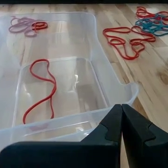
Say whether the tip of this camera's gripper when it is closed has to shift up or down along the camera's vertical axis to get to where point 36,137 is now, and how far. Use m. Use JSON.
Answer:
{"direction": "down", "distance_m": 0.041}

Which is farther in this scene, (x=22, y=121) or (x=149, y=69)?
(x=149, y=69)

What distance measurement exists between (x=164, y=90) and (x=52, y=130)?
174mm

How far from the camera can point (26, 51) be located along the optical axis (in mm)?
316

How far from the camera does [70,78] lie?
9.96 inches

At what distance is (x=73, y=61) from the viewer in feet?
0.938

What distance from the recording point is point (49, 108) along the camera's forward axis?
212 mm

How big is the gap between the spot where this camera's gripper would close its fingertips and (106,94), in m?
0.119

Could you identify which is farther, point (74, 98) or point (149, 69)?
point (149, 69)

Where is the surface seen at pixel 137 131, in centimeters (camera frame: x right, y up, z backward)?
(2.3, -2.1, -6.3)

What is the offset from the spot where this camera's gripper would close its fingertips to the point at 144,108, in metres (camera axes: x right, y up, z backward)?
(0.057, -0.015, -0.097)

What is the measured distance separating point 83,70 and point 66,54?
0.063 metres

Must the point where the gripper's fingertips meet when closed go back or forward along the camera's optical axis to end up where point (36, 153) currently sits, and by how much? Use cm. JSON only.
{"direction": "back", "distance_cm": 6.9}

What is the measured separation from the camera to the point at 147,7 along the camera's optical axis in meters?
0.508

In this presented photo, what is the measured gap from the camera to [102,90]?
231 mm

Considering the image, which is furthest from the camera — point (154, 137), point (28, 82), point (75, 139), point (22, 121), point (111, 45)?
point (111, 45)

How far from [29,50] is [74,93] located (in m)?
0.150

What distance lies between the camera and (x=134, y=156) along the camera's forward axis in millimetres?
69

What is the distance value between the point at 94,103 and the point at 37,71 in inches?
4.61

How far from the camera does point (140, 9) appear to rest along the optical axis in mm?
485

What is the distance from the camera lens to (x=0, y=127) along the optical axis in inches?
7.69

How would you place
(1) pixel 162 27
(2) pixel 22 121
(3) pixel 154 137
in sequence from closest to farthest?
(3) pixel 154 137
(2) pixel 22 121
(1) pixel 162 27

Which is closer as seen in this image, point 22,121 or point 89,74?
point 22,121

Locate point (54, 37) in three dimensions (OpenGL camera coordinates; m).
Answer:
(-0.065, 0.106, -0.357)

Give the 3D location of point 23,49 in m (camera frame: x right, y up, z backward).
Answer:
(-0.117, 0.069, -0.322)

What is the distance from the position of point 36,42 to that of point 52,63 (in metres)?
0.088

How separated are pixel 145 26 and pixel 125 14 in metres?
0.095
